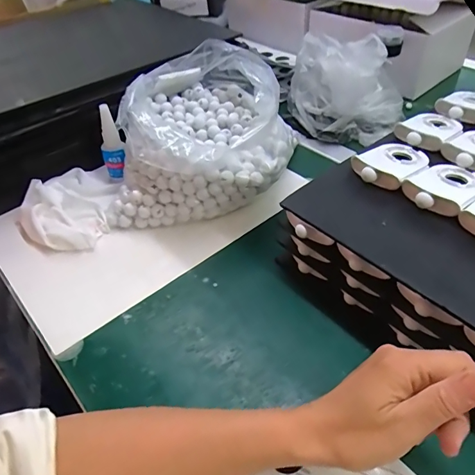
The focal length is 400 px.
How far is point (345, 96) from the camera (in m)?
0.565
